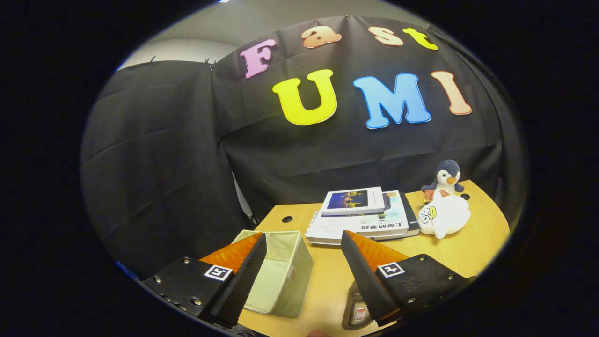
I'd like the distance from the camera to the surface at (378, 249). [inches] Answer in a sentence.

The range from the camera to the surface at (378, 249) is 3.9 inches.

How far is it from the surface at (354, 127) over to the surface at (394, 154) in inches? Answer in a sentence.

The surface at (354, 127) and the surface at (394, 154) are 9.9 inches apart.

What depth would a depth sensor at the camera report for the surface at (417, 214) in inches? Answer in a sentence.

In camera coordinates, the surface at (417, 214) has a depth of 17.6 inches.

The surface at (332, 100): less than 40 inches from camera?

yes

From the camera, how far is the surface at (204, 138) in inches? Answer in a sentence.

In this image, the depth of the surface at (204, 138) is roughly 30.7 inches.

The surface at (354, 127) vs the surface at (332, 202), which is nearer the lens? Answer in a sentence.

Depth-wise, of the surface at (354, 127) and the surface at (332, 202), the nearer is the surface at (332, 202).

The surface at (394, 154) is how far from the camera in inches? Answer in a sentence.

The surface at (394, 154) lies at roughly 25.5 inches from the camera.

